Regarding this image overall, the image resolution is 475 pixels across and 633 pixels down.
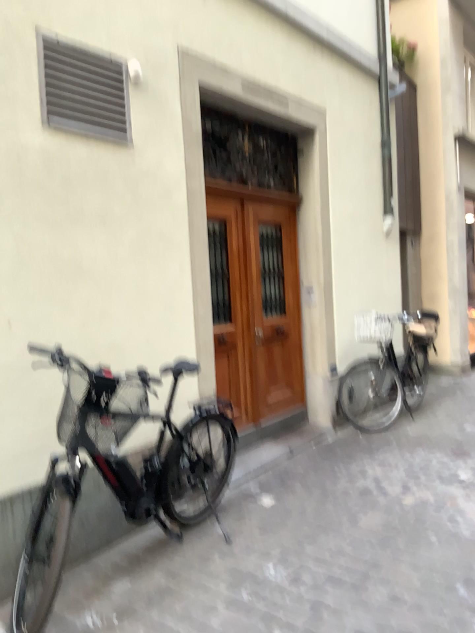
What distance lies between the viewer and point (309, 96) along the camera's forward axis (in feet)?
15.9

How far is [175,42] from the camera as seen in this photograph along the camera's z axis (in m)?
3.52

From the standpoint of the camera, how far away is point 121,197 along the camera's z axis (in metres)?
3.14

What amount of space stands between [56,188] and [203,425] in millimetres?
1801

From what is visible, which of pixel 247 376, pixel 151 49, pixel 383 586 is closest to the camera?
pixel 383 586

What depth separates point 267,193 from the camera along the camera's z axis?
4773 millimetres

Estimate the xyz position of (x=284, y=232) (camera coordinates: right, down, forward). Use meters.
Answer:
(0.43, -0.77, 5.00)

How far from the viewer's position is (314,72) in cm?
490

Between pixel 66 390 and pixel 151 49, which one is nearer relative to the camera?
pixel 66 390

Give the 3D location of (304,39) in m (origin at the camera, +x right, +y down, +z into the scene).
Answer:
(0.59, -2.47, 4.79)

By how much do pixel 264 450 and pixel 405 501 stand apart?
4.48 feet

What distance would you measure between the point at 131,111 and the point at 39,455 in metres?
2.03

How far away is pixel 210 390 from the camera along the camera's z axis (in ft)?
12.2

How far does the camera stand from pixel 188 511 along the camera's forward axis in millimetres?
3408

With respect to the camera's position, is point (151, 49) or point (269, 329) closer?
point (151, 49)

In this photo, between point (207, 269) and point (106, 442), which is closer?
point (106, 442)

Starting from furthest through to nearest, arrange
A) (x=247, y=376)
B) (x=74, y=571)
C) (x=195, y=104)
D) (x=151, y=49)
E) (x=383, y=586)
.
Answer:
(x=247, y=376), (x=195, y=104), (x=151, y=49), (x=74, y=571), (x=383, y=586)

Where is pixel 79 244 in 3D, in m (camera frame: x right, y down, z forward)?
(-0.87, -0.38, 2.90)

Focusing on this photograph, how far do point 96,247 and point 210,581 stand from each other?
6.10 ft

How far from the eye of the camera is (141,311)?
3.24 m

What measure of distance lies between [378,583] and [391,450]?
2.06 meters

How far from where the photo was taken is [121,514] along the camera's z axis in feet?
9.96

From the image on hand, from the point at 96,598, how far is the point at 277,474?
1789 mm
